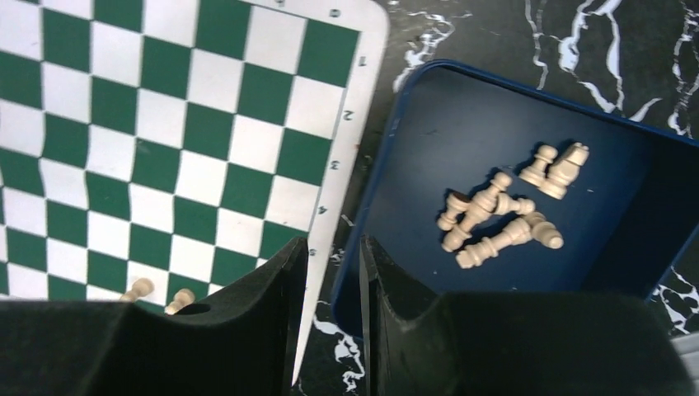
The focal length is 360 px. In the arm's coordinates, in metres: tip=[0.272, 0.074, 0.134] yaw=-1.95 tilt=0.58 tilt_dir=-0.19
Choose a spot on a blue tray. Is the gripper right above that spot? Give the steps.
Blue tray: pixel (471, 121)
Spot straight below the gripper: (357, 176)
Gap right in the image ~ 0.079 m
Gap up in the image ~ 0.041 m
Image right, in the arm's axes = (cos(yaw), sin(yaw)) = (cos(-1.95), sin(-1.95)) = (-0.370, -0.929)
Image up, in the arm's axes = (-sin(yaw), cos(yaw)) = (0.929, -0.370)
Move = gap right * image right + gap up * image up = 0.079 * (-0.370, -0.929) + 0.041 * (0.929, -0.370) = (0.009, -0.089) m
Goal = tip + move = (0.272, 0.074) + (0.009, -0.089) = (0.281, -0.015) m
Distance to move = sqrt(0.009**2 + (-0.089)**2) = 0.089 m
Lined up (within 0.02 m)? 0.089 >= 0.02, so no
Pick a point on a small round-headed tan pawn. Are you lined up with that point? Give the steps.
Small round-headed tan pawn: pixel (457, 200)
Spot straight below the gripper: (357, 176)
Gap right in the image ~ 0.073 m
Gap up in the image ~ -0.012 m
Image right, in the arm's axes = (cos(yaw), sin(yaw)) = (cos(-1.95), sin(-1.95)) = (-0.370, -0.929)
Image up, in the arm's axes = (-sin(yaw), cos(yaw)) = (0.929, -0.370)
Move = gap right * image right + gap up * image up = 0.073 * (-0.370, -0.929) + (-0.012) * (0.929, -0.370) = (-0.038, -0.063) m
Goal = tip + move = (0.272, 0.074) + (-0.038, -0.063) = (0.234, 0.011) m
Distance to move = sqrt((-0.038)**2 + (-0.063)**2) = 0.074 m
Lined up (within 0.02 m)? 0.074 >= 0.02, so no
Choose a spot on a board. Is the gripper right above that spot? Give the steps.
Board: pixel (185, 103)
Spot straight below the gripper: (357, 176)
Gap right in the image ~ -0.125 m
Gap up in the image ~ 0.052 m
Image right, in the arm's axes = (cos(yaw), sin(yaw)) = (cos(-1.95), sin(-1.95)) = (-0.370, -0.929)
Image up, in the arm's axes = (-sin(yaw), cos(yaw)) = (0.929, -0.370)
Move = gap right * image right + gap up * image up = -0.125 * (-0.370, -0.929) + 0.052 * (0.929, -0.370) = (0.095, 0.097) m
Goal = tip + move = (0.272, 0.074) + (0.095, 0.097) = (0.367, 0.171) m
Distance to move = sqrt(0.095**2 + 0.097**2) = 0.136 m
Lined up (within 0.02 m)? 0.136 >= 0.02, so no
